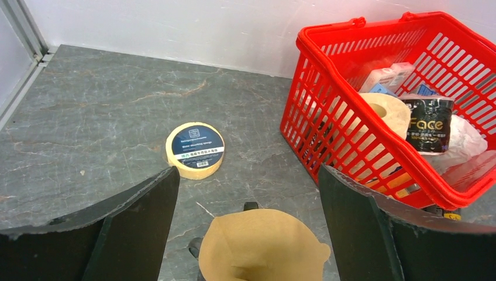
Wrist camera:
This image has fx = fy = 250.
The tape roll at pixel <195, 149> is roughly ten centimetres across.
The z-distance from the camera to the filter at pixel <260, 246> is twenty-seven centimetres.
